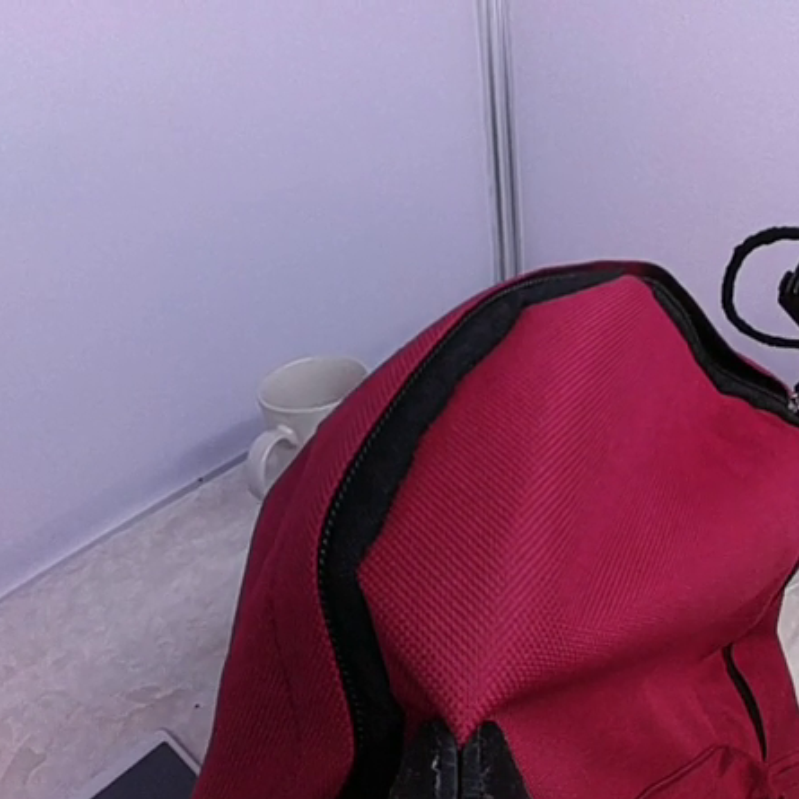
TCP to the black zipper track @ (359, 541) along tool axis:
0.9 inches.
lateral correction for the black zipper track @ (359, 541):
Left.
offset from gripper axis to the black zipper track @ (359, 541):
0.6 inches left and 1.0 inches up.
